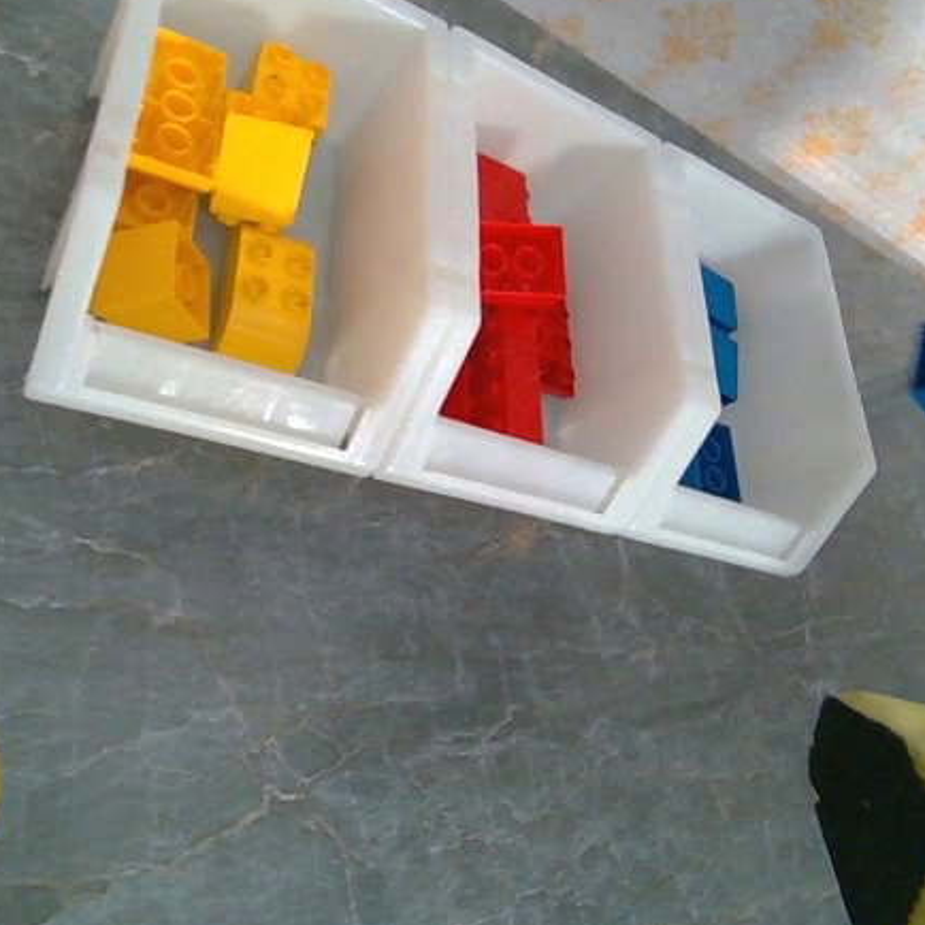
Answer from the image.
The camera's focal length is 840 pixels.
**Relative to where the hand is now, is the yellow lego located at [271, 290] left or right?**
Left, as far as I can tell.

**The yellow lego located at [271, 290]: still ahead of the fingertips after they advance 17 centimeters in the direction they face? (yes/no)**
yes

